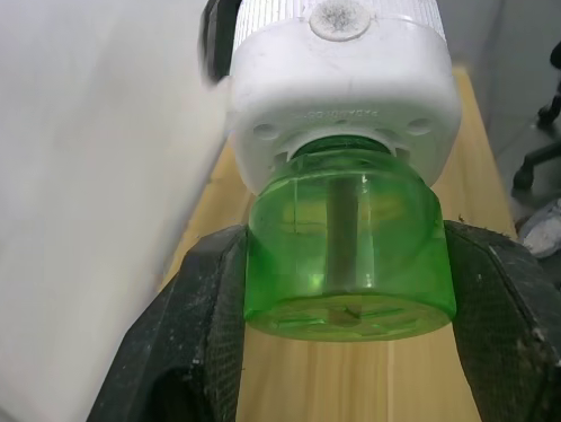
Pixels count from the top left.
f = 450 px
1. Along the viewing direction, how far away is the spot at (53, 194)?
It's roughly 0.293m from the lens.
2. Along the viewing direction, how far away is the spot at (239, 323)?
It's roughly 0.084m from the lens.
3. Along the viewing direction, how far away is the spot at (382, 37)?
It's roughly 0.090m from the lens.
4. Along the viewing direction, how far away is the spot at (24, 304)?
It's roughly 0.267m from the lens.
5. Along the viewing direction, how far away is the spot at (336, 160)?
It's roughly 0.090m from the lens.
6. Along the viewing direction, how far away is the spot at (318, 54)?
It's roughly 0.090m from the lens.
